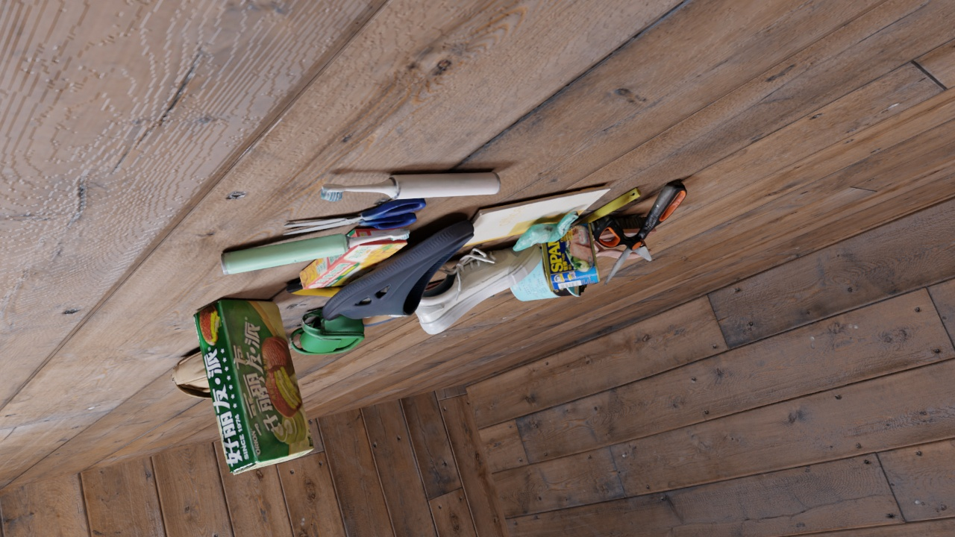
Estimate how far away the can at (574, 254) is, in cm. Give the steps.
Edge pixels: (573, 226), (587, 285)
Actual size parallel to the image plane ~ 9.9 cm
Size in pixels = sqrt((587 - 573)**2 + (285 - 226)**2) = 61 px
Focal length ~ 680 px
Depth = focal length * actual size / size in pixels = 680 * 9.9 / 61 = 110.4 cm
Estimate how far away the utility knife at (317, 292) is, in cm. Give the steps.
Edge pixels: (286, 285), (337, 292)
Actual size parallel to the image plane ~ 7.9 cm
Size in pixels = sqrt((337 - 286)**2 + (292 - 285)**2) = 51 px
Depth = focal length * actual size / size in pixels = 680 * 7.9 / 51 = 105.3 cm
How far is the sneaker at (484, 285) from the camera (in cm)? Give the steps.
Edge pixels: (419, 323), (539, 246)
Actual size parallel to the image plane ~ 23.8 cm
Size in pixels = sqrt((539 - 419)**2 + (323 - 246)**2) = 143 px
Depth = focal length * actual size / size in pixels = 680 * 23.8 / 143 = 113.2 cm
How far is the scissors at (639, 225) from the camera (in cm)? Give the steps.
Edge pixels: (595, 240), (686, 192)
Actual size parallel to the image plane ~ 17.3 cm
Size in pixels = sqrt((686 - 595)**2 + (240 - 192)**2) = 103 px
Depth = focal length * actual size / size in pixels = 680 * 17.3 / 103 = 114.2 cm
